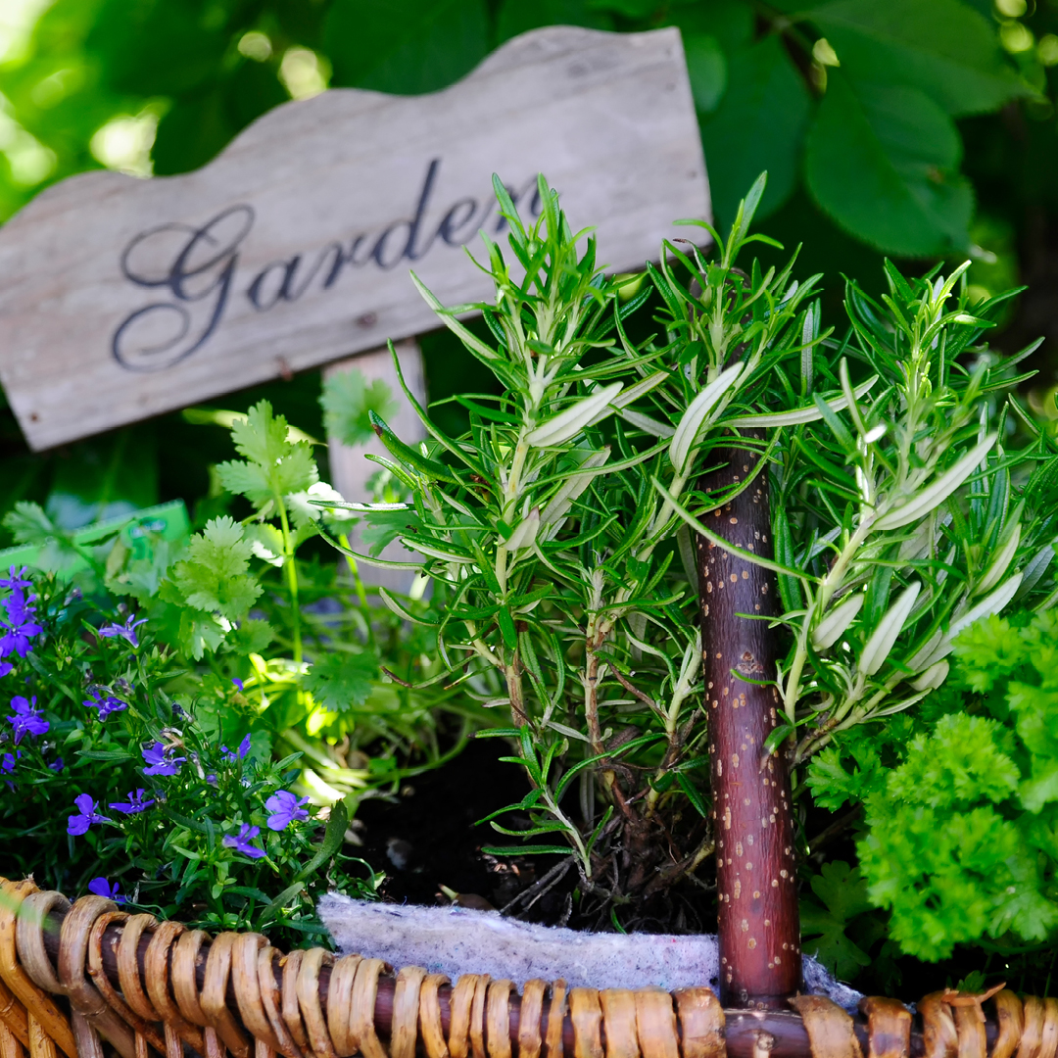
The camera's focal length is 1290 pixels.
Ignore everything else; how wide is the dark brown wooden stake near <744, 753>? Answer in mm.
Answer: 18 mm
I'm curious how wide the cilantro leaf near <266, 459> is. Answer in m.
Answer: 0.03 m
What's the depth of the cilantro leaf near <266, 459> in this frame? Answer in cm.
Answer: 43 cm
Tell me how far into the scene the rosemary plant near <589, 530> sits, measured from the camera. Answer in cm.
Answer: 37 cm
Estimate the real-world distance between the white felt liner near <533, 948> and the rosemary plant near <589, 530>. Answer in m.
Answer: 0.12 m
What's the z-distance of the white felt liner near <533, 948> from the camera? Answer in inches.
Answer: 15 in
